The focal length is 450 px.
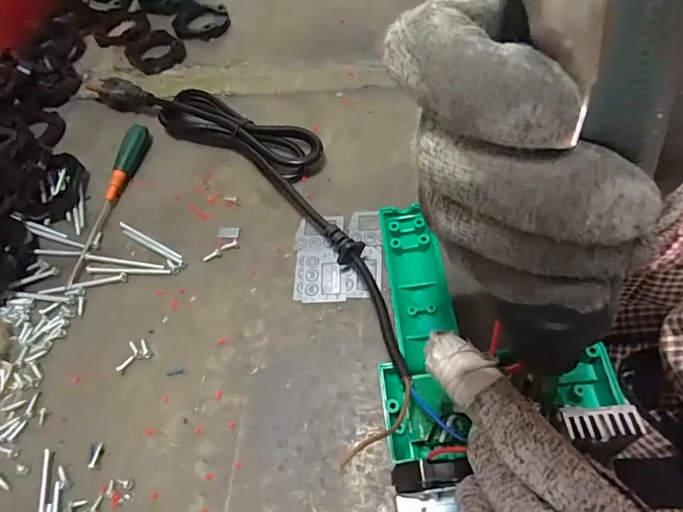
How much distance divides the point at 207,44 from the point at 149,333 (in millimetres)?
309

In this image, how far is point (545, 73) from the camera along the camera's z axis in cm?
9.3

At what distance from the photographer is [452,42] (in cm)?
10.0

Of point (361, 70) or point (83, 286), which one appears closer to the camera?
point (83, 286)

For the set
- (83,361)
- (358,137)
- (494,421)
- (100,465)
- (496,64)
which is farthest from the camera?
(358,137)

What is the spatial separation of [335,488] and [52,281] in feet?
0.795

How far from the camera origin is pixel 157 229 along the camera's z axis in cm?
33.8

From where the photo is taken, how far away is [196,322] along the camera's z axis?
0.295 metres

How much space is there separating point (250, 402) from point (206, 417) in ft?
0.088

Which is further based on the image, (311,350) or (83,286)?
(83,286)

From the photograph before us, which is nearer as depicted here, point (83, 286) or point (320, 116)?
point (83, 286)

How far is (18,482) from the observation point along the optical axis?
0.829 feet

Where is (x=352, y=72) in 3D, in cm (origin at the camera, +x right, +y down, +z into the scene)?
(0.9, -16.3, 40.1)

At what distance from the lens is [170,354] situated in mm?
286

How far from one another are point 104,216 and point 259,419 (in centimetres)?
20.6

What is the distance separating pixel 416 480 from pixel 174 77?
408 millimetres

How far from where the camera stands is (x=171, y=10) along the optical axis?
1.628 ft

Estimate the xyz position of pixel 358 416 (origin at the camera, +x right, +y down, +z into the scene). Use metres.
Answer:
(0.010, 0.091, 0.256)

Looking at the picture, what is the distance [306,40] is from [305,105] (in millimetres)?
98

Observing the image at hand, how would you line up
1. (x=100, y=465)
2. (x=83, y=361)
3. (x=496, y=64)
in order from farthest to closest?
(x=83, y=361) > (x=100, y=465) > (x=496, y=64)

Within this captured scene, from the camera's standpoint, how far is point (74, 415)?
0.893 feet

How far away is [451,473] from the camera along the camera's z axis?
195 millimetres

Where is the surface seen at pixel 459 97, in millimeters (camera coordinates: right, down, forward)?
(26, -35, 101)
